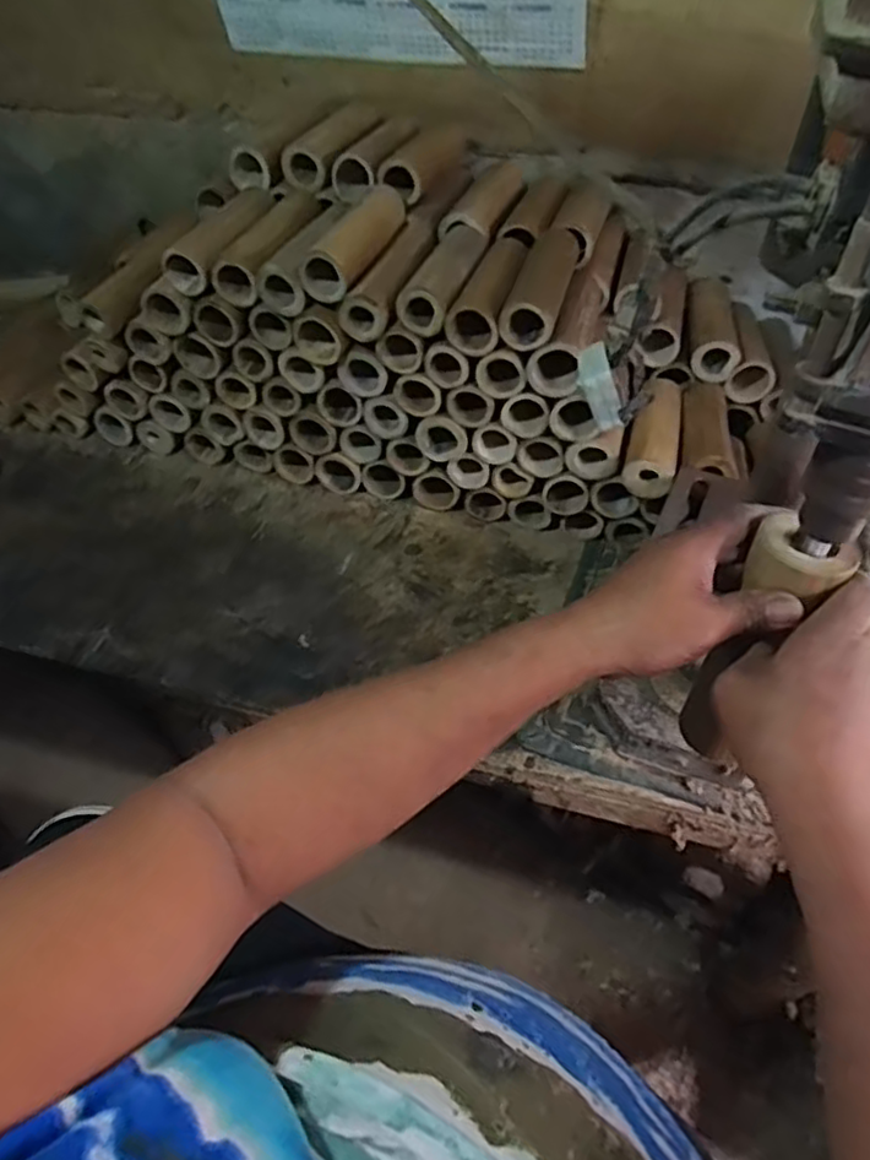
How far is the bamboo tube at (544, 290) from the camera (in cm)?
76.3
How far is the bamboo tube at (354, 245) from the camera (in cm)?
77.9
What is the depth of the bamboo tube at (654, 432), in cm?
81.7
